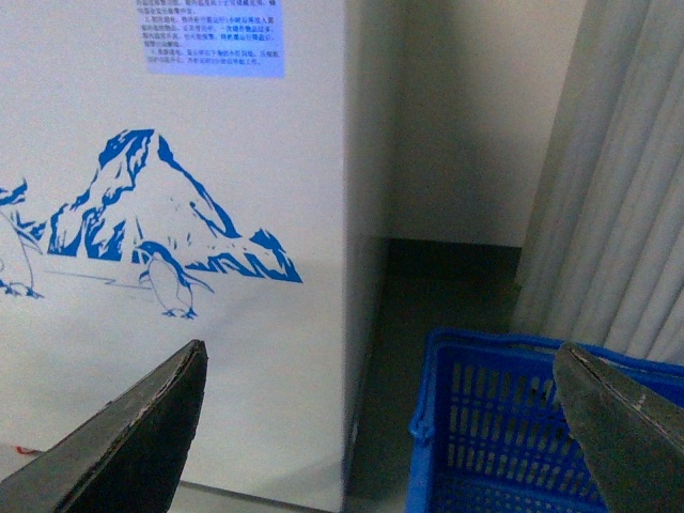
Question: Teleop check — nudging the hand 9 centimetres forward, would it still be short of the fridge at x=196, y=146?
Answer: yes

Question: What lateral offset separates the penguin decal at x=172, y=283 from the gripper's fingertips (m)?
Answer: left 0.150 metres

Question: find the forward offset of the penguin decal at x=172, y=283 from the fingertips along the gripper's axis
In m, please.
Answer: 0.221 metres

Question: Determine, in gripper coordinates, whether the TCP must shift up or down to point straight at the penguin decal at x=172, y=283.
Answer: down

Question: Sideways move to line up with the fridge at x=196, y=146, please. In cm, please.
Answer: left 11.0 centimetres

